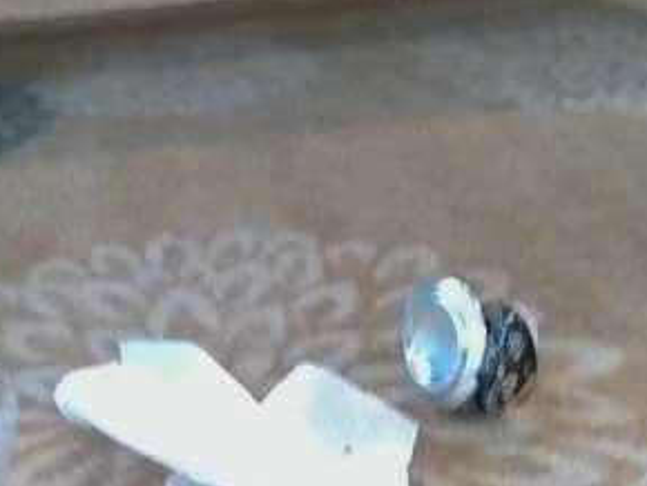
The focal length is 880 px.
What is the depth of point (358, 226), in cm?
64.6
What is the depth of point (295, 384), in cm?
41.2
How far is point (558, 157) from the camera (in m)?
0.730
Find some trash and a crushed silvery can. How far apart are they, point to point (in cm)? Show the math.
Trash: pixel (320, 453), depth ≈ 40.3 cm
Crushed silvery can: pixel (469, 346), depth ≈ 41.6 cm
Difference across the image ≈ 8.8 cm
Depth difference = 41.6 − 40.3 = 1.3 cm
Total distance = √(difference across the image² + depth difference²) = √(8.8² + 1.3²) = 8.9 cm
